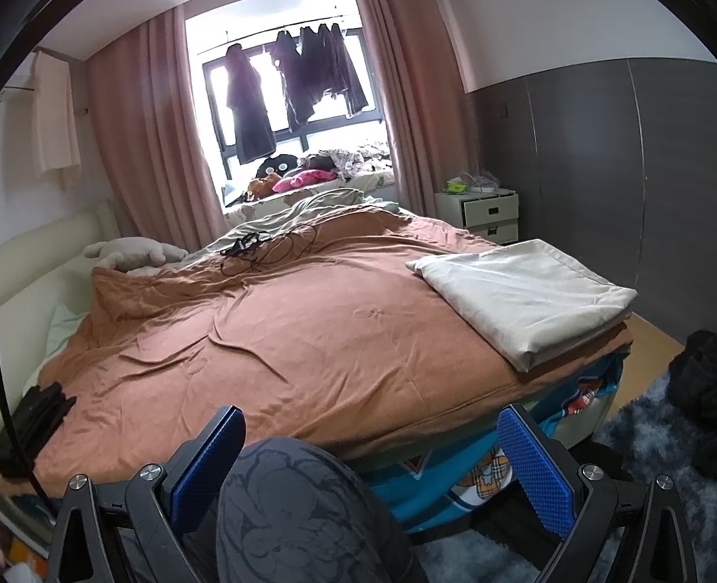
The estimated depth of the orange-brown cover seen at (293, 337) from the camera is 60 centimetres.
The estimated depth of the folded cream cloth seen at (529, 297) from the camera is 45 centimetres.
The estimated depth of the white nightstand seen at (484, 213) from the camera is 166 centimetres.
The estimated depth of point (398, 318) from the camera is 57 centimetres.
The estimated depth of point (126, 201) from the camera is 157 centimetres.
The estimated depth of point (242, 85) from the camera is 185 centimetres.
